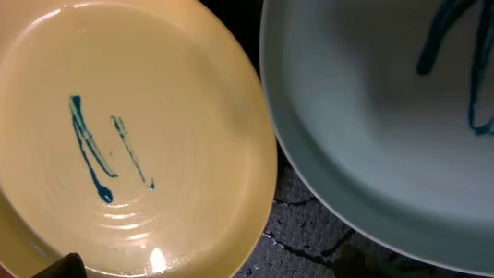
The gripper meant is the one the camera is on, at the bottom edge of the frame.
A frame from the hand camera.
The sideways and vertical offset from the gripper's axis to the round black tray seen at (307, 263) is 0.059 metres right and 0.050 metres down.
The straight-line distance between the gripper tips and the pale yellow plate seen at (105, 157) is 0.104 metres.
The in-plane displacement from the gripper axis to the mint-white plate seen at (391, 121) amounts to 0.082 metres right and 0.034 metres up.
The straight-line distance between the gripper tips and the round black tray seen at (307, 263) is 0.097 metres.
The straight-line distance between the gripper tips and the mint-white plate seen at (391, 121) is 0.105 metres.
